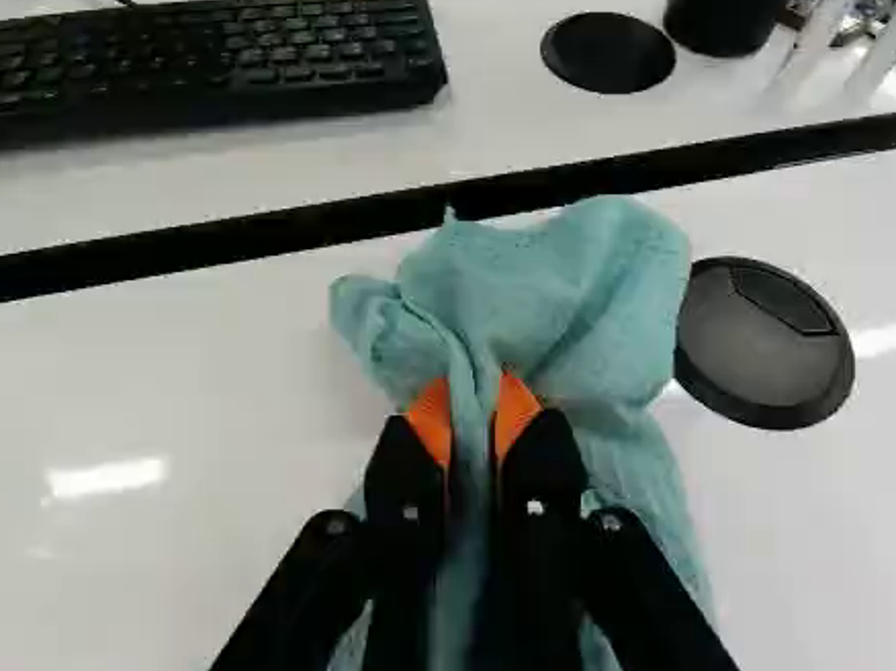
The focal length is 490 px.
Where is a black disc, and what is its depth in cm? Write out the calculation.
Location: (602, 52)
Edge pixels: (543, 53), (674, 53)
Span in the image = 674 - 543 = 131 px
True span ~ 8.8 cm
Distance from the camera = focal length * true span / span in the image = 490 * 8.8 / 131 = 32.9 cm
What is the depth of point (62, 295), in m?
0.243
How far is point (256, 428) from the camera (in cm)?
20.9
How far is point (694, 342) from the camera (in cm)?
22.7
